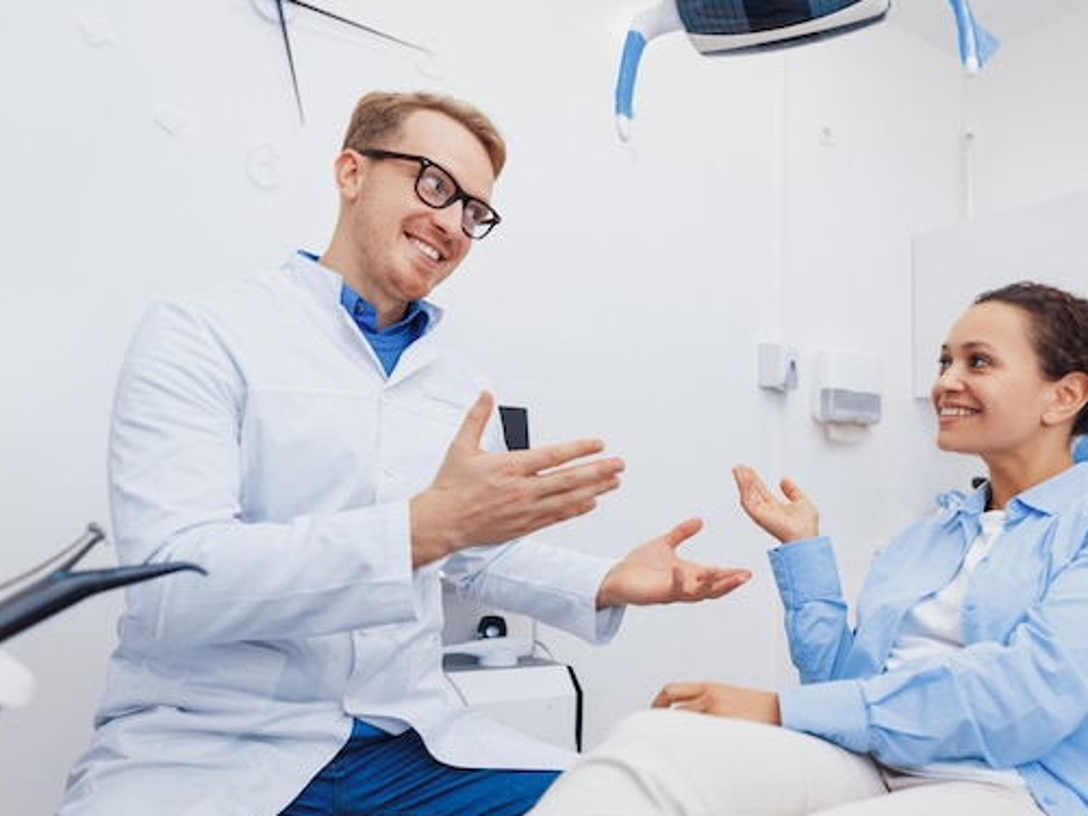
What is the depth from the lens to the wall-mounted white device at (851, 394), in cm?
288.1
